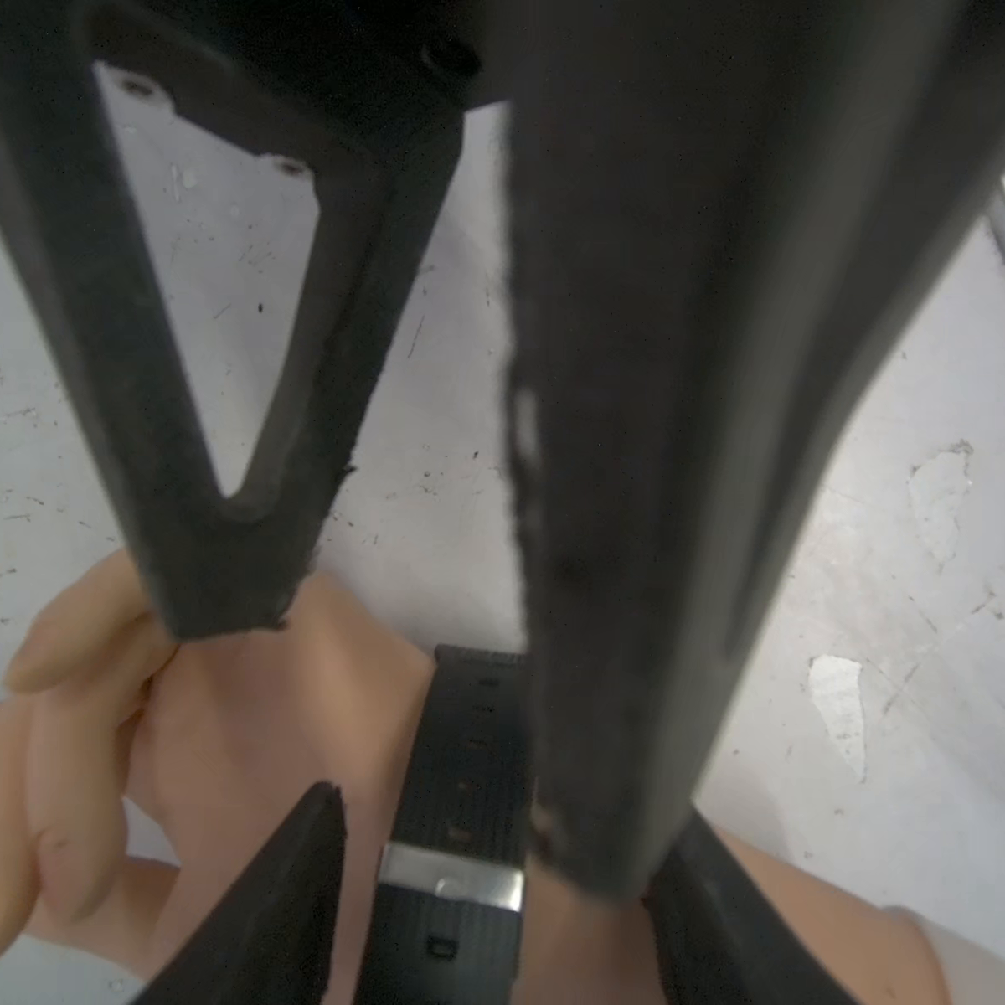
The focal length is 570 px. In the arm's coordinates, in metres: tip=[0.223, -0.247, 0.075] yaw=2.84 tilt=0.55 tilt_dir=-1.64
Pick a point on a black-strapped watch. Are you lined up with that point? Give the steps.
Black-strapped watch: at (448, 898)
Spot straight below the gripper: (500, 814)
Gap right in the picture ≈ -0.005 m
Gap up in the picture ≈ -0.006 m
Picture right, in the arm's axes = (cos(yaw), sin(yaw)) = (cos(2.84), sin(2.84)) = (-0.955, 0.297)
Picture up, in the arm's axes = (-sin(yaw), cos(yaw)) = (-0.297, -0.955)
Move = gap right * picture right + gap up * picture up = -0.005 * (-0.955, 0.297) + (-0.006) * (-0.297, -0.955) = (0.007, 0.004) m
Goal = tip + move = (0.223, -0.247) + (0.007, 0.004) = (0.230, -0.243) m
Distance to move = sqrt(0.007^2 + 0.004^2) = 0.008 m
Lined up (within 0.02 m)? 0.008 < 0.02, so yes
